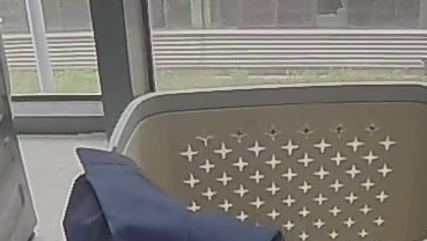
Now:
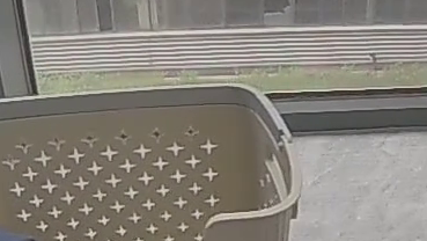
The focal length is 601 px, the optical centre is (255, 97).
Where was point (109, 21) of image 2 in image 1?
[233, 17]
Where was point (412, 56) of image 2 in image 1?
out of view
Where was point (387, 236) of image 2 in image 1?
out of view
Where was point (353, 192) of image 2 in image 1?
out of view
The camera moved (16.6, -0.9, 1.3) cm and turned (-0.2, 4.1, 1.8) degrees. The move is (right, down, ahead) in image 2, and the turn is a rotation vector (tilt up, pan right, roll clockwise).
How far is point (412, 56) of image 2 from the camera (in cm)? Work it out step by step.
In image 1: out of view, so can't triangulate
Depth ≈ 133.0 cm
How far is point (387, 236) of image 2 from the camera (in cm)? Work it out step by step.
In image 1: out of view, so can't triangulate
Depth ≈ 98.1 cm
